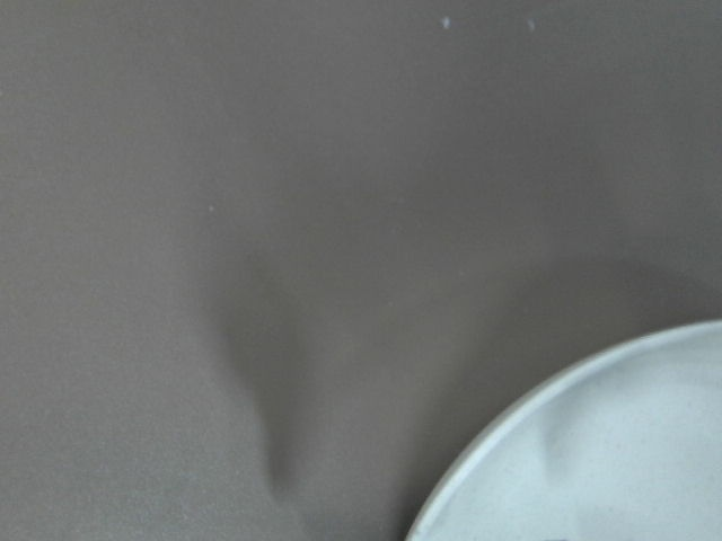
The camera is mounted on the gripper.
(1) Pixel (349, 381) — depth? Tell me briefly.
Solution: Around 162 mm.
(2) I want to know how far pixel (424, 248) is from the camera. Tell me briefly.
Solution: Around 158 mm.
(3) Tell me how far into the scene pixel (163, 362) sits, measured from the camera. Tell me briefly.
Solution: Somewhere near 153 mm.
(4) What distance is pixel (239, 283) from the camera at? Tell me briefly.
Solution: Estimated at 151 mm.
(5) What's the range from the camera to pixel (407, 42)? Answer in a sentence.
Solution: I'd estimate 147 mm.
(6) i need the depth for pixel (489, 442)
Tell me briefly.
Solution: Roughly 168 mm from the viewpoint.
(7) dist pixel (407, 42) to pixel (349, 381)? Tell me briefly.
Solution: Close to 101 mm.
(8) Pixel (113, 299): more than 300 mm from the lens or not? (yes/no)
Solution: No.
